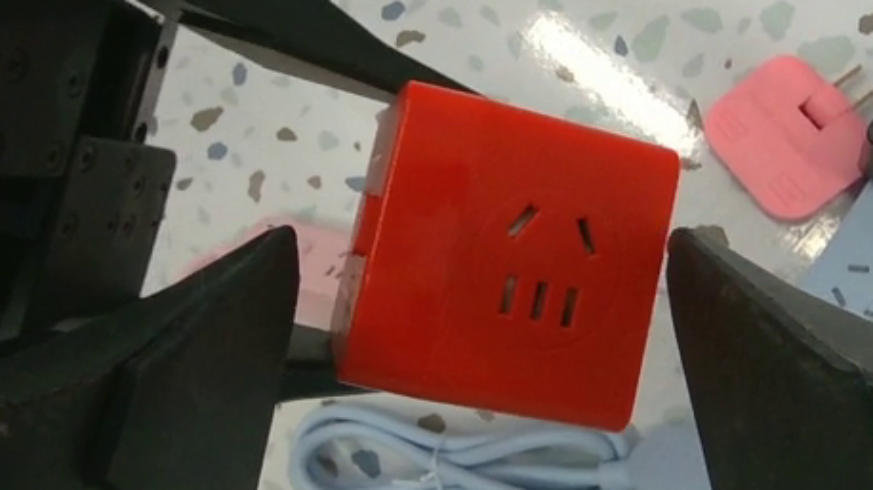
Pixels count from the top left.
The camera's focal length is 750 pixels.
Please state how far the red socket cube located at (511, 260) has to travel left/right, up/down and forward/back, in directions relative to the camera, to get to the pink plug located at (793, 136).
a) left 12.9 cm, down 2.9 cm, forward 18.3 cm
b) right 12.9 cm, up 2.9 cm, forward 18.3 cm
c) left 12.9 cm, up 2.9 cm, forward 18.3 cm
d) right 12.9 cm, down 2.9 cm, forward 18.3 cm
b
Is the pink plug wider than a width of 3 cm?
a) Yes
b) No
a
